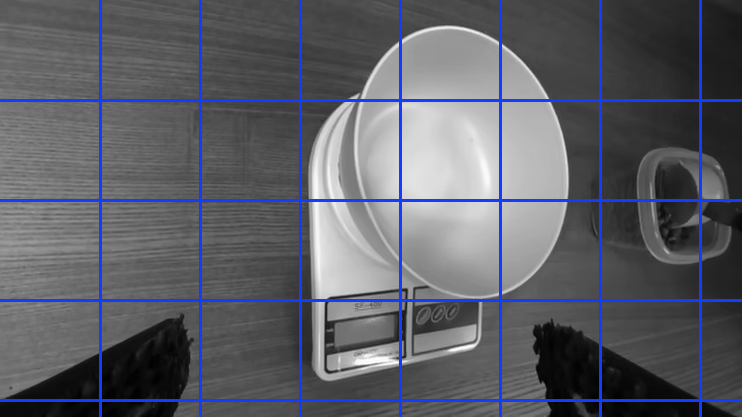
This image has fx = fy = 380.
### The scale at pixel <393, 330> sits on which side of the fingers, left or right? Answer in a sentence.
Aligning the TCP with the scale at pixel <393, 330> requires a shift to the right.

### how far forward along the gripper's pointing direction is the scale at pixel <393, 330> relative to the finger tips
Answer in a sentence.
Looking down the gripper's axis, the fingertips are behind the scale at pixel <393, 330> by 14.8 cm.

